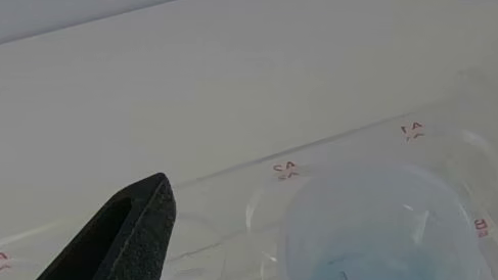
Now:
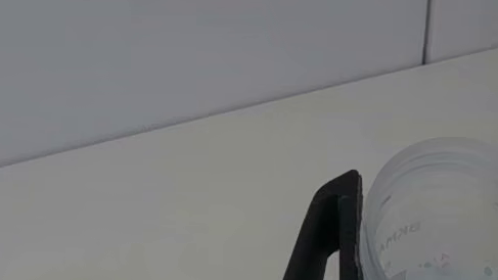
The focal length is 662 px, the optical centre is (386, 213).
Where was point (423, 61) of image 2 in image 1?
out of view
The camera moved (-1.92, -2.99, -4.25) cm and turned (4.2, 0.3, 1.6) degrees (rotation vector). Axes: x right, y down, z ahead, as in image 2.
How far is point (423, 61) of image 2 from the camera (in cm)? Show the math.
Same point in image 1: out of view, so can't triangulate
Depth ~ 42.0 cm
